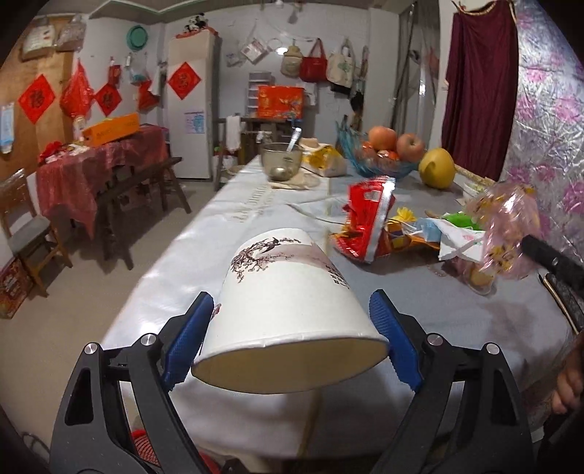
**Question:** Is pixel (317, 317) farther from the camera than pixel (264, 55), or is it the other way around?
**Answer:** pixel (264, 55)

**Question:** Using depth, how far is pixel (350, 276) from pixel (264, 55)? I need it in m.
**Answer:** 2.567

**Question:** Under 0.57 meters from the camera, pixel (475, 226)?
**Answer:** yes

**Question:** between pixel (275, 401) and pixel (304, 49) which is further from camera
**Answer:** pixel (304, 49)

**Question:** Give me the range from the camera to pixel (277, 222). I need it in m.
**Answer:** 0.377

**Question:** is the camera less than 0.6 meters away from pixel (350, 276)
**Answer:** yes

